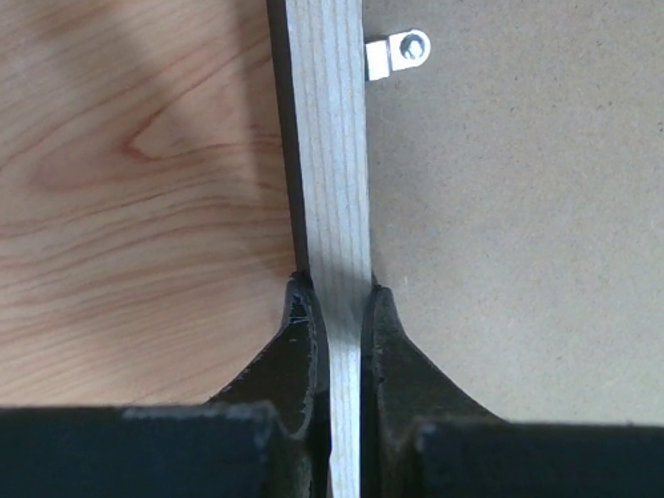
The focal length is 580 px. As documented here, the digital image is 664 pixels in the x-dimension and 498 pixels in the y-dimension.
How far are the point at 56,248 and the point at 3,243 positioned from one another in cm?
1.1

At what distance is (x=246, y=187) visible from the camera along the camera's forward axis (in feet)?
0.46

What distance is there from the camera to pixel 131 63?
0.12 metres

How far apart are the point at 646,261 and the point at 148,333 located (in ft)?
0.51

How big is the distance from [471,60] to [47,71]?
9.3 cm

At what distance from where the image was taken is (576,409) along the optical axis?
21.4 cm

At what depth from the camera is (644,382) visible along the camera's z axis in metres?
0.22

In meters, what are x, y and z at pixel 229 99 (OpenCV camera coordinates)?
(-0.023, -0.033, 0.127)

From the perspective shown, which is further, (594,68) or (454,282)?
(454,282)

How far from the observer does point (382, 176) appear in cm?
14.5

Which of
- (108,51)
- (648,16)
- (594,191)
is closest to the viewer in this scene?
(108,51)

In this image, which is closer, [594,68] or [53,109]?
[53,109]

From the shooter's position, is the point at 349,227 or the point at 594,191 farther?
the point at 594,191

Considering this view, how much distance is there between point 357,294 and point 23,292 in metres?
0.08

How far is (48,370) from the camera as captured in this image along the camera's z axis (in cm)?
15.1

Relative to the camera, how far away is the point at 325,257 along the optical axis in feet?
0.42

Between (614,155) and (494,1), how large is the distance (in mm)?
61

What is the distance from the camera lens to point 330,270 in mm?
129

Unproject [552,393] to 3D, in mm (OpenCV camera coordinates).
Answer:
(80, 52, 205)

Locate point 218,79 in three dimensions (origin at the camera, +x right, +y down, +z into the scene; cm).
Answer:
(-2.4, -3.7, 12.4)

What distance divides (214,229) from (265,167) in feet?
0.07

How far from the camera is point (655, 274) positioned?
0.617 feet

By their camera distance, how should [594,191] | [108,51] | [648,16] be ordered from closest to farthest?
[108,51] → [648,16] → [594,191]
